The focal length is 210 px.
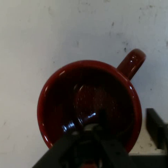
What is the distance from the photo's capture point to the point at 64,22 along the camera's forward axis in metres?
0.292

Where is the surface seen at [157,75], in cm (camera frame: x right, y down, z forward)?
(8.9, -1.1, 25.4)

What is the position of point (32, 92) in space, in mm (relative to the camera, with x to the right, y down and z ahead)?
(-73, 12, 305)

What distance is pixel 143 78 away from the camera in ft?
0.850

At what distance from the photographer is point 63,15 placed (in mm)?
292

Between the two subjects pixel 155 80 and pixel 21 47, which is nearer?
pixel 155 80

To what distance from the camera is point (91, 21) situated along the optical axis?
0.913 feet

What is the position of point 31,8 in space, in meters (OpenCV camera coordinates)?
(-0.075, -0.108, 0.306)

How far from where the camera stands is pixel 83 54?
0.924ft

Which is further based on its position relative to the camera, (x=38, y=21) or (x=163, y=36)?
(x=38, y=21)

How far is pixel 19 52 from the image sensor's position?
31.1 centimetres

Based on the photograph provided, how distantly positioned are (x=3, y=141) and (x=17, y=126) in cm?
3.3

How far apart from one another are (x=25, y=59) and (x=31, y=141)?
0.119 meters

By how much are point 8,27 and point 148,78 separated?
0.212m

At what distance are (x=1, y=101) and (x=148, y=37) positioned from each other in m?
0.228

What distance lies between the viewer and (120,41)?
26.7 centimetres

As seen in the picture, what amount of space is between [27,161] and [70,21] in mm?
208

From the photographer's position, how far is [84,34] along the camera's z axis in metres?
0.281

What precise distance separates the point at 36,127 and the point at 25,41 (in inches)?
4.94

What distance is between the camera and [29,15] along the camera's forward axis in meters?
0.308
